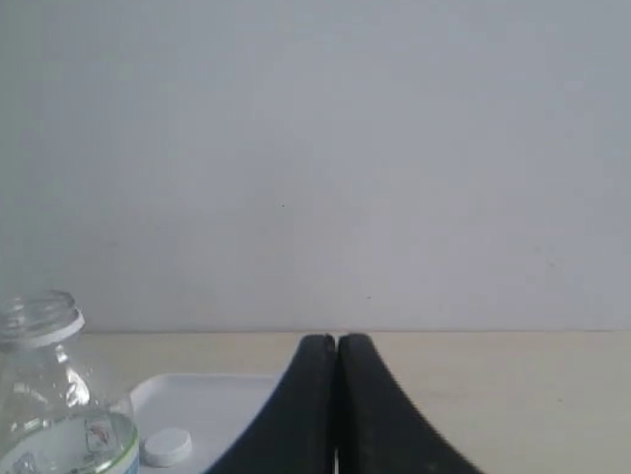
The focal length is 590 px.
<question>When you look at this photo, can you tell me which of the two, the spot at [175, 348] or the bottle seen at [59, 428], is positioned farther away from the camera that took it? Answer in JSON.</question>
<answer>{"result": "spot at [175, 348]"}</answer>
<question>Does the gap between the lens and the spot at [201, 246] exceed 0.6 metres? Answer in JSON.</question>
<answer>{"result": true}</answer>
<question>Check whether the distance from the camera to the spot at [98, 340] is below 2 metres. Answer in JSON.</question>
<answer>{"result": true}</answer>
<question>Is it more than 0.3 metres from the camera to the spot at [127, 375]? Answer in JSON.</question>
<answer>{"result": true}</answer>
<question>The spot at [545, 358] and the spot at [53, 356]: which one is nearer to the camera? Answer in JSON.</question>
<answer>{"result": "spot at [53, 356]"}</answer>
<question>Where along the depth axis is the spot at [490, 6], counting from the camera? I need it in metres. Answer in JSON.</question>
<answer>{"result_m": 0.595}</answer>
